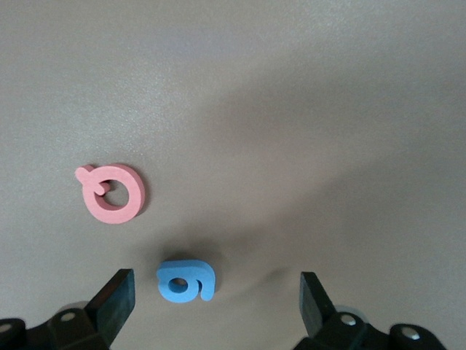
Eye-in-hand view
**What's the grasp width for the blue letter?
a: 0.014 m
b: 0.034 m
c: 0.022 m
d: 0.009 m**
b

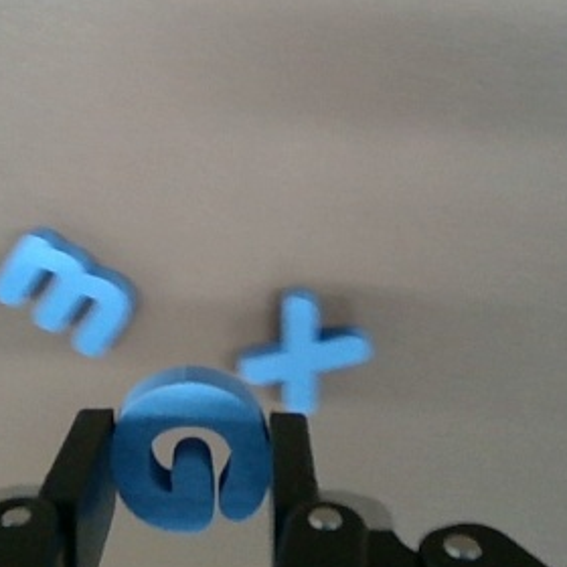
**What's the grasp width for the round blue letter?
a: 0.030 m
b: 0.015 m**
a

